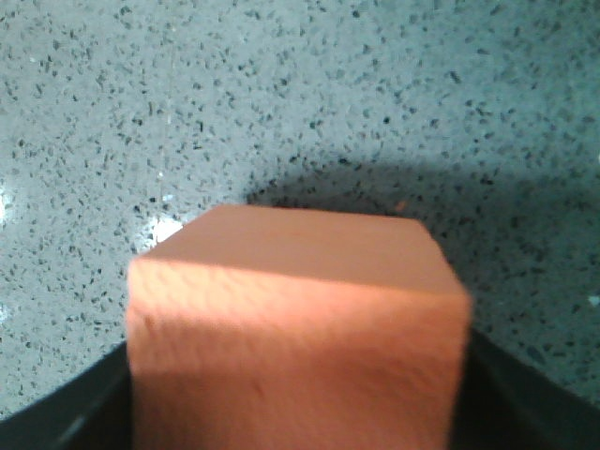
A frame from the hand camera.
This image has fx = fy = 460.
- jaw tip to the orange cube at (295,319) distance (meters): 0.036
